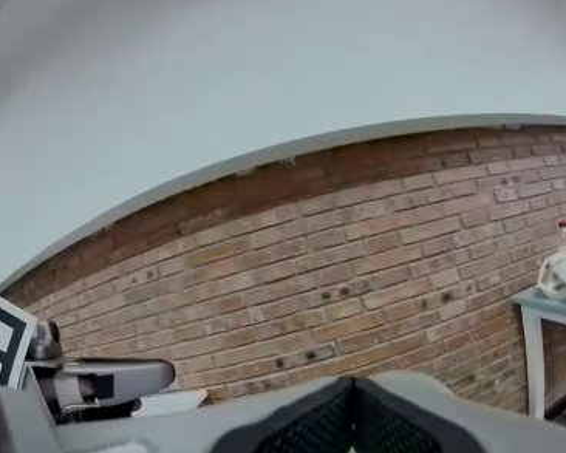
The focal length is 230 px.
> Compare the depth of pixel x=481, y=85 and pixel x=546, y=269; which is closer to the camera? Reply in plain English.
The nearer one is pixel x=546, y=269.
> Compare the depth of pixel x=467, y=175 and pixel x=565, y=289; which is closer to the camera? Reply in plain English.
The nearer one is pixel x=565, y=289.
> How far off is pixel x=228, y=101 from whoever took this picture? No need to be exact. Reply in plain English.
Approximately 0.74 m.
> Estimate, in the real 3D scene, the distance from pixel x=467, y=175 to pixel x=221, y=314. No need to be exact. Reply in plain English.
My estimate is 1.01 m.
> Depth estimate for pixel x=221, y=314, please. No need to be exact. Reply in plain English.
It's roughly 0.78 m from the lens.
